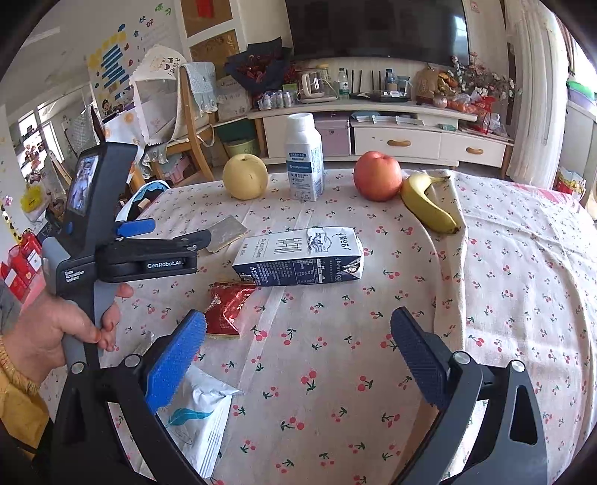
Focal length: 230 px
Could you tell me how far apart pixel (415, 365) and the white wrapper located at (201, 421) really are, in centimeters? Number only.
16.0
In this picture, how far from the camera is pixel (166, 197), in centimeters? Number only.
48.8
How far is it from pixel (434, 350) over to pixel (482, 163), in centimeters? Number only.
167.8
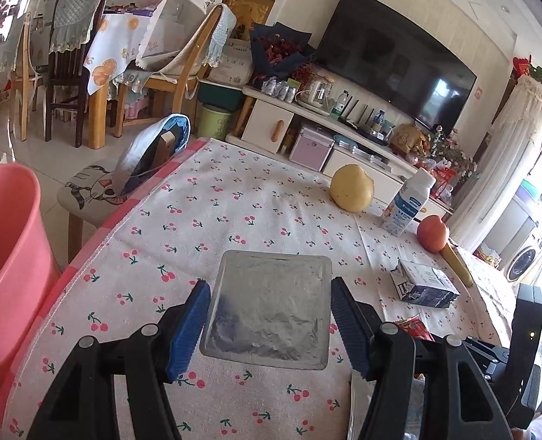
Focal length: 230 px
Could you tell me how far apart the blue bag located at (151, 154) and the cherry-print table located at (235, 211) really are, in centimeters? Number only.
24.5
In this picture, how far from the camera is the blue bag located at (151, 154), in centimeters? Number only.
39.4
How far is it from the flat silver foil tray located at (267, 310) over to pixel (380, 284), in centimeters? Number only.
22.3
